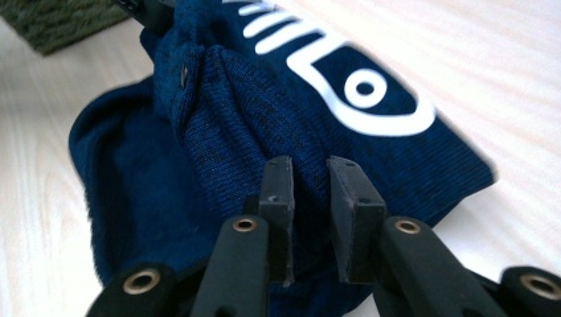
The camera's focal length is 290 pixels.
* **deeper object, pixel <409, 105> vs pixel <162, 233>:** pixel <162, 233>
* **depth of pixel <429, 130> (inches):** 5
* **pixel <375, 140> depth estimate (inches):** 5
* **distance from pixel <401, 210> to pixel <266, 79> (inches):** 3
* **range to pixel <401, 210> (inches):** 4
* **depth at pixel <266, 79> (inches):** 4
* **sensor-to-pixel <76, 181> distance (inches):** 8
